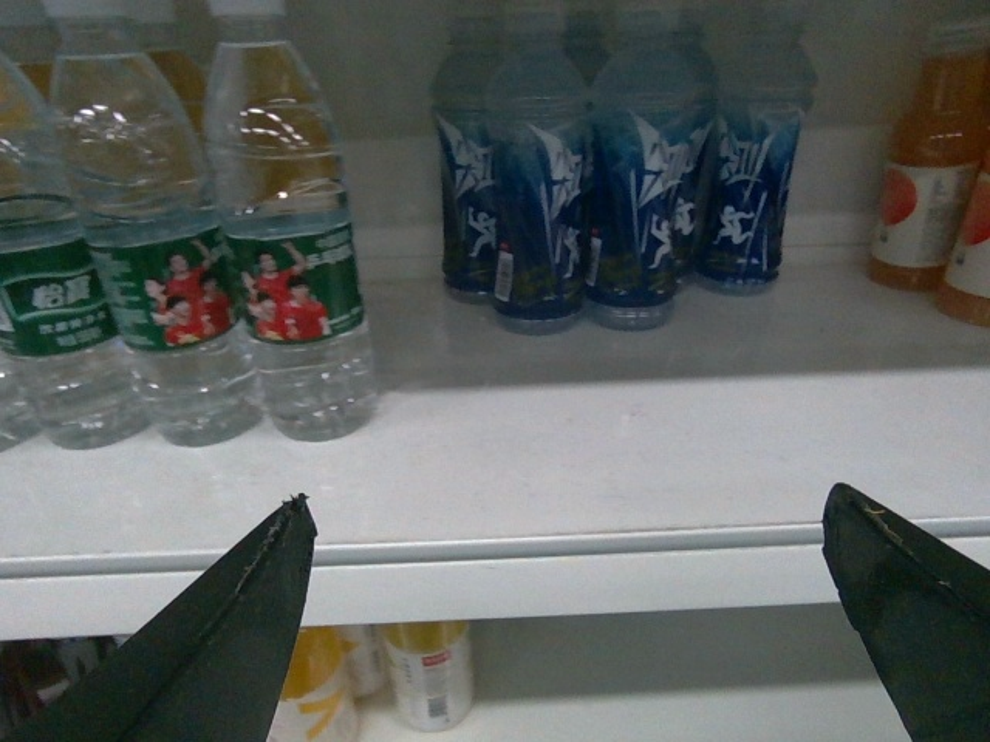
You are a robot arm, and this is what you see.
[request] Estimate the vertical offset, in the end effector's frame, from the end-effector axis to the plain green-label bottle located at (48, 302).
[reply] 1.9 inches down.
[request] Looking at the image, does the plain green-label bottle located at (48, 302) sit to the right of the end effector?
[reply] No.
